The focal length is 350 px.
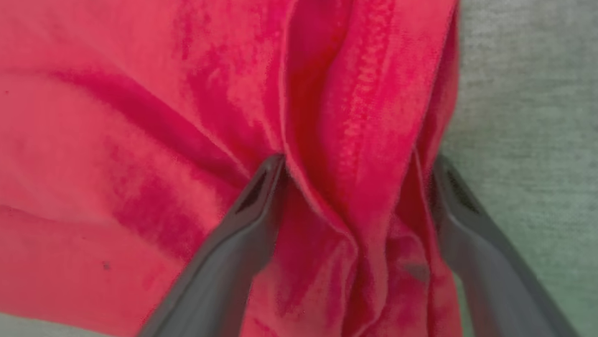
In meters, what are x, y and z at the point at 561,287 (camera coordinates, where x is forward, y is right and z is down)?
(0.086, 0.070, 0.032)

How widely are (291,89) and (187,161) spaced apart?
1.78 inches

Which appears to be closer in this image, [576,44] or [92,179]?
[576,44]

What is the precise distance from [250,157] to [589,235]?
9.5cm

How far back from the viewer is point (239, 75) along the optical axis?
4.02 inches

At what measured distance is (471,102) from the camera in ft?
0.278

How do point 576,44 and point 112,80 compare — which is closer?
point 576,44

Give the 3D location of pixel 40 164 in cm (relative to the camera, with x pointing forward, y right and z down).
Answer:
(13.5, -9.0, -0.2)

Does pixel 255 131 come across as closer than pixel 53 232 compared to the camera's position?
Yes

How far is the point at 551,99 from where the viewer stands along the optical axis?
3.04 inches

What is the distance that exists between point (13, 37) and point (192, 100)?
8.2 cm

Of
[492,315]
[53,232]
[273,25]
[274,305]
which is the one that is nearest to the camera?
[492,315]

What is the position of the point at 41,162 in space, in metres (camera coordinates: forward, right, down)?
(0.135, -0.090, -0.002)

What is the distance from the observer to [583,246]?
0.267 feet

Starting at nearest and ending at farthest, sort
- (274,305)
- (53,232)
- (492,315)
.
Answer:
(492,315) < (274,305) < (53,232)

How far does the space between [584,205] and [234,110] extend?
98 mm

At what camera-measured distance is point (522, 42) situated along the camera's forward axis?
77 millimetres

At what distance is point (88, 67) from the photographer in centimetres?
12.8

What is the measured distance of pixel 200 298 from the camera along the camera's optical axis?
0.226 feet

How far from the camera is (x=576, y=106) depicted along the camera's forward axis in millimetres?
75

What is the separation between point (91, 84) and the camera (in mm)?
127

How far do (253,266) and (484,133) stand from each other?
6.6 centimetres

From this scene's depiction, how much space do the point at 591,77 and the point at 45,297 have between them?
220mm
